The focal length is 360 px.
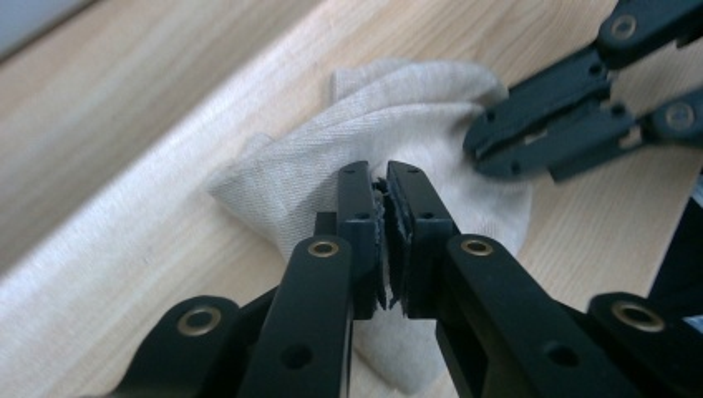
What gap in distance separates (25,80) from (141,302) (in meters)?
0.072

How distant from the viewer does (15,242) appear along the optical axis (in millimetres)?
95

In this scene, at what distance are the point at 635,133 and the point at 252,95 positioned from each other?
11.4cm

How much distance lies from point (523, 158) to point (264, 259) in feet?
0.268

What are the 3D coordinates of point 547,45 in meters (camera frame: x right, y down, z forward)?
(0.089, -0.070, 0.162)

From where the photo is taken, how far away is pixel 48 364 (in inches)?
3.62

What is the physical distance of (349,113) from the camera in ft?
0.318

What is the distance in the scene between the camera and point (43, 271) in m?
0.095

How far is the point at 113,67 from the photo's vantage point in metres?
0.110

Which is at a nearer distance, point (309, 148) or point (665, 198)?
point (309, 148)

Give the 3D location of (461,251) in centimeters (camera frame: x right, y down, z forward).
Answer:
(2.1, 1.0, 6.7)

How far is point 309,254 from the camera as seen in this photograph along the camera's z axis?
2.73 inches

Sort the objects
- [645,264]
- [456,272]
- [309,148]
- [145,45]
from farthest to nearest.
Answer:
[645,264] → [145,45] → [309,148] → [456,272]

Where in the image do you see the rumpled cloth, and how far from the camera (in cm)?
(307, 181), 9.5 cm

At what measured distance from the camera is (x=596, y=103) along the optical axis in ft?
0.310

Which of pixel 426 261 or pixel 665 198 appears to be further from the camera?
pixel 665 198

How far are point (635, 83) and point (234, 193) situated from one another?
0.192 metres

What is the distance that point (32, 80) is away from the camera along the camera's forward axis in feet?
0.339
